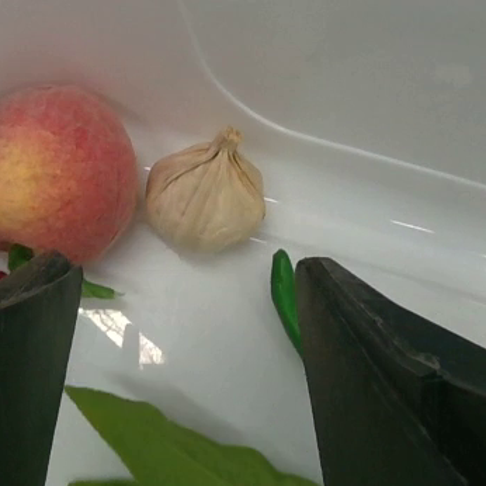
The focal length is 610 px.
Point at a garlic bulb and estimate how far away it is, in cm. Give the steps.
Position in the image: (205, 191)
Edge pixels: (150, 224), (259, 172)
Size in pixels = √((259 − 150)² + (224 − 172)²) = 121 px
Actual size ≈ 4.9 cm
Distance from the camera = focal length × actual size ÷ size in pixels = 610 × 4.9 ÷ 121 = 24.7 cm
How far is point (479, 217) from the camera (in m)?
0.253
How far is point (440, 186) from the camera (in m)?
0.243
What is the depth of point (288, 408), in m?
0.244
